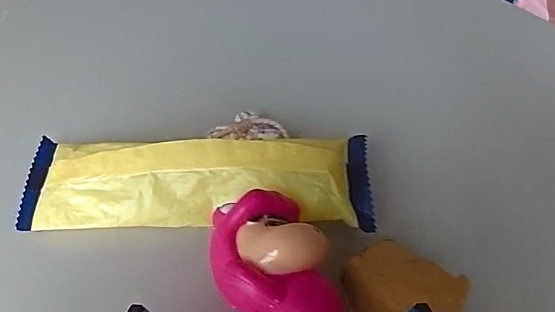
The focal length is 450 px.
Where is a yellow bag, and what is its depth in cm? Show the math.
Position in the image: (104, 183)
Opposite edges: (195, 139), (195, 226)
Size in pixels = 226 - 139 = 87 px
Physical size ≈ 3.5 cm
Distance from the camera = focal length · physical size / size in pixels = 450 · 3.5 / 87 = 18.1 cm
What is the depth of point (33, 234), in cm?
17.7
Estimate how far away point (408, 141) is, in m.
0.230
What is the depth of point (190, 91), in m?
0.242
